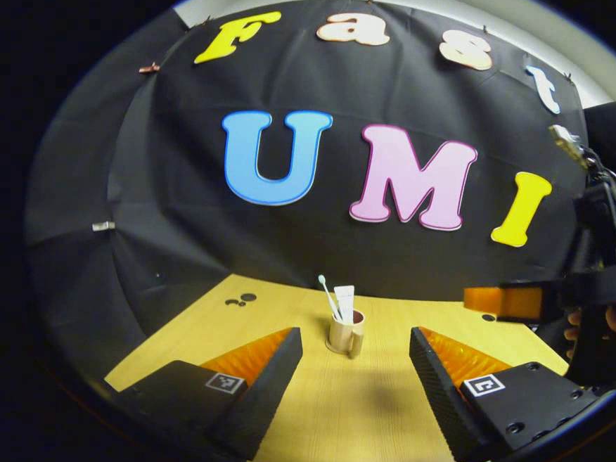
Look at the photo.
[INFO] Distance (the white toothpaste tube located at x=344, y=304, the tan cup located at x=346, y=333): 3.2 inches
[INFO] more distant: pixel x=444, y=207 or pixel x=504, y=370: pixel x=444, y=207
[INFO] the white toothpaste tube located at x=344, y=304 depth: 19.8 inches
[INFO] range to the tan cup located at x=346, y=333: 18.4 inches
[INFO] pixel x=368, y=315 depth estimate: 25.5 inches
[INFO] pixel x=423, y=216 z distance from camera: 23.5 inches
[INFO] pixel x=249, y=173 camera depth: 24.8 inches
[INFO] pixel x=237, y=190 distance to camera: 25.7 inches
